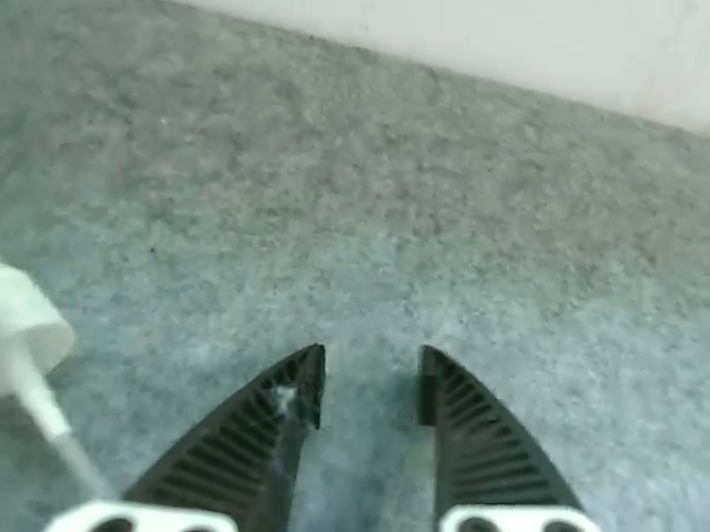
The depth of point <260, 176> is 15.2 centimeters.
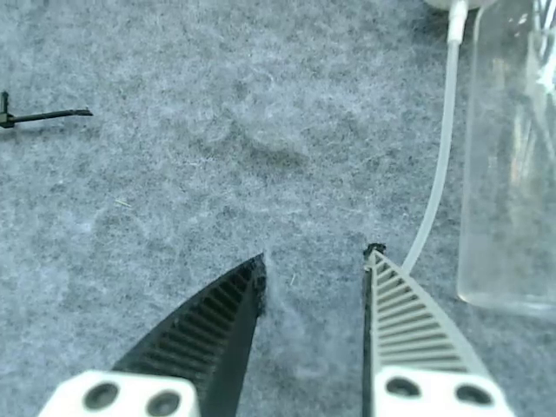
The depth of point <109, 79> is 14.5 centimeters.
